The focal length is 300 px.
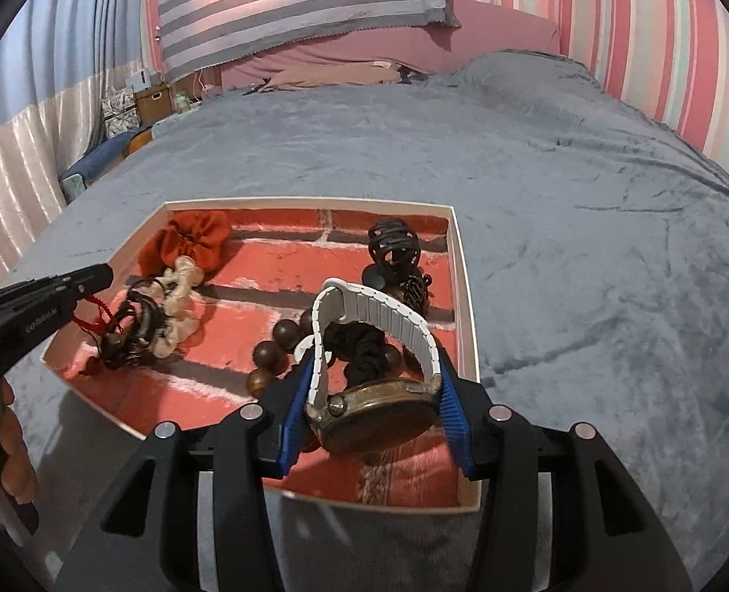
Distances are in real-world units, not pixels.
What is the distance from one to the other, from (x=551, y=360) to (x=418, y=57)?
1.634m

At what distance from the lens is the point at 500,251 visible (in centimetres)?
26.1

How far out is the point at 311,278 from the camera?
0.241m

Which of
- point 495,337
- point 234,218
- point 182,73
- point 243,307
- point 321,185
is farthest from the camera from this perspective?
point 182,73

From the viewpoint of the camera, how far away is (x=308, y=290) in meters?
0.232

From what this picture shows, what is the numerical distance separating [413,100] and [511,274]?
783mm

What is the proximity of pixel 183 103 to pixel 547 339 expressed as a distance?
2202 mm

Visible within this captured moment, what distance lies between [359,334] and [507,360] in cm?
10.2

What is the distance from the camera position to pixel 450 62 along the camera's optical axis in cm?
116.4

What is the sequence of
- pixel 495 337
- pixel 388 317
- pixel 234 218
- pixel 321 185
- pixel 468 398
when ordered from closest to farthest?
1. pixel 468 398
2. pixel 388 317
3. pixel 495 337
4. pixel 234 218
5. pixel 321 185

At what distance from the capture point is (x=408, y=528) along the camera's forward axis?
0.115 meters

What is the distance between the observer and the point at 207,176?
0.416 meters

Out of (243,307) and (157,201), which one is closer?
(243,307)

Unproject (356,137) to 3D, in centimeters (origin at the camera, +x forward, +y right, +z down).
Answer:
(49.2, -1.7, -28.9)

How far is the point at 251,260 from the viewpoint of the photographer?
25.9cm

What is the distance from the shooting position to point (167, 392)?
0.546ft

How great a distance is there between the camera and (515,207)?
0.314m

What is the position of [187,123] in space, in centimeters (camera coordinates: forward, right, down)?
(78.4, -63.0, -59.5)

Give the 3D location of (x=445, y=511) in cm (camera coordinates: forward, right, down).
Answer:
(9.8, 3.3, 9.1)

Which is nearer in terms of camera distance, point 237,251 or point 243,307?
point 243,307

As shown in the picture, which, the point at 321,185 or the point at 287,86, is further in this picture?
the point at 287,86

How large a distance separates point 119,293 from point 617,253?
0.530 m

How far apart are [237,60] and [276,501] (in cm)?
192.2
